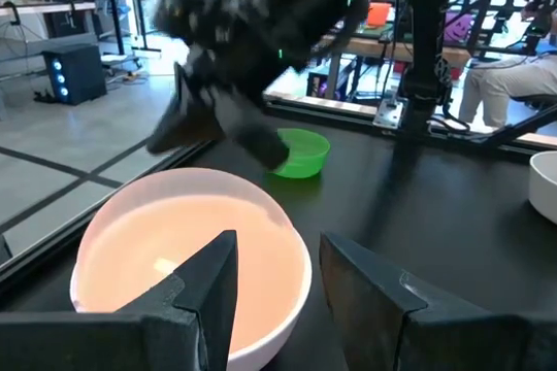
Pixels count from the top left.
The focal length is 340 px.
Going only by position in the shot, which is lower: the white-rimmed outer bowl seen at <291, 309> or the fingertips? the white-rimmed outer bowl seen at <291, 309>
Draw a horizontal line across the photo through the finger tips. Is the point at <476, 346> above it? no
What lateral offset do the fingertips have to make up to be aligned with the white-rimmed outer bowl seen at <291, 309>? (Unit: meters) 0.021 meters right
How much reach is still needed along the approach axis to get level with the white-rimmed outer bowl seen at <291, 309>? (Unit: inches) 4.0 inches
